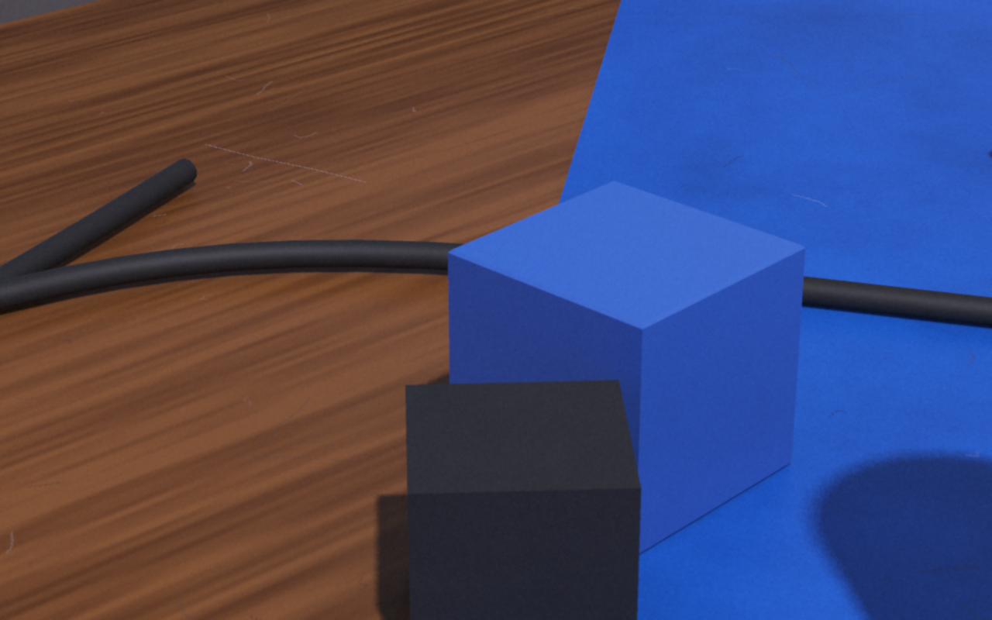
the cube at pixel (x=521, y=501) z-depth: 35.7 cm.
proximity winner the block at pixel (x=648, y=329) vs the surface at (x=359, y=225): The block at pixel (x=648, y=329).
Distance (the cube at pixel (x=521, y=501), the block at pixel (x=648, y=329)): 4.8 cm.
Euclidean the surface at (x=683, y=448)–the surface at (x=668, y=510): 1.2 cm.
lens-to-surface at (x=668, y=510) distance: 41.2 cm.
the surface at (x=664, y=514) z distance from camera: 41.2 cm.
